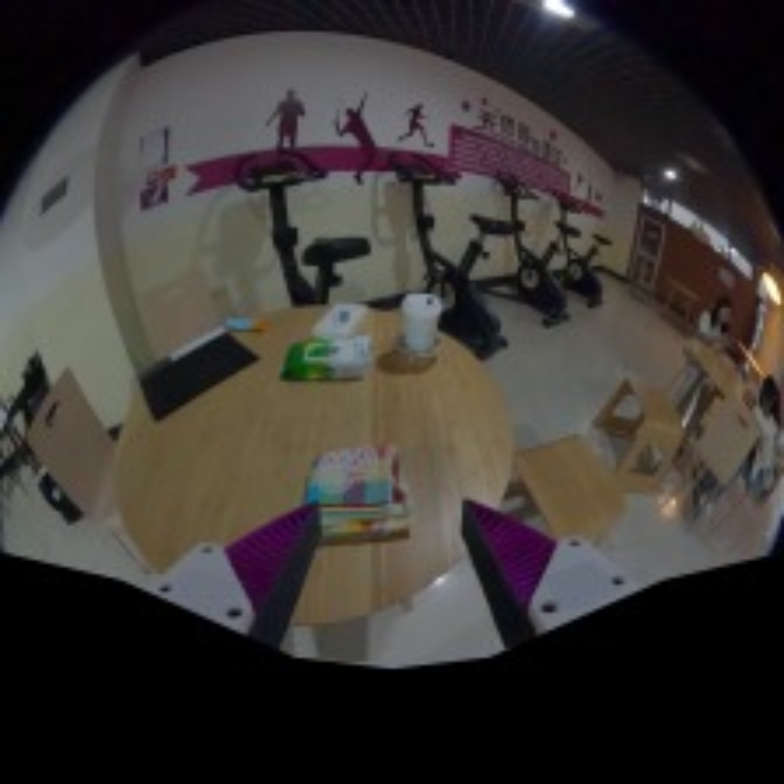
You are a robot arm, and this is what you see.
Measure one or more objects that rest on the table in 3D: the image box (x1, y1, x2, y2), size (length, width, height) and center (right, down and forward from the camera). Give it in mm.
folded colorful cloth: [304, 444, 410, 539], [144, 122, 70], [-47, 148, 422] mm

